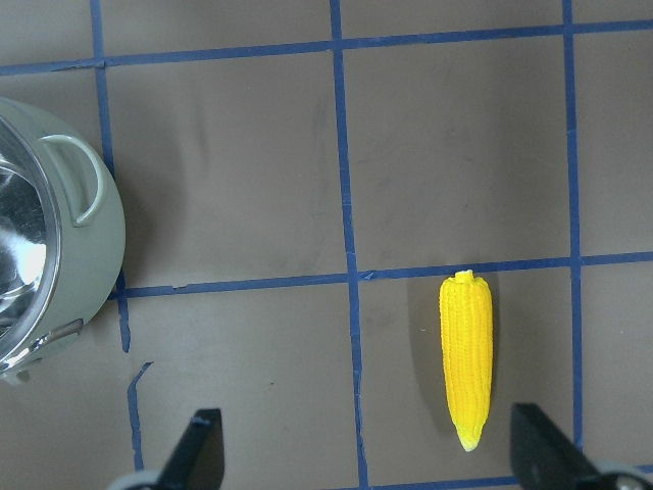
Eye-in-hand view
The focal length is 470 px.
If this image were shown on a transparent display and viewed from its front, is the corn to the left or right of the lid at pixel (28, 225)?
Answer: right
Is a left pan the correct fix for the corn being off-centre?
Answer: no
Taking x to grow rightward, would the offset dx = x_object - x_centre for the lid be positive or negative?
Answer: negative
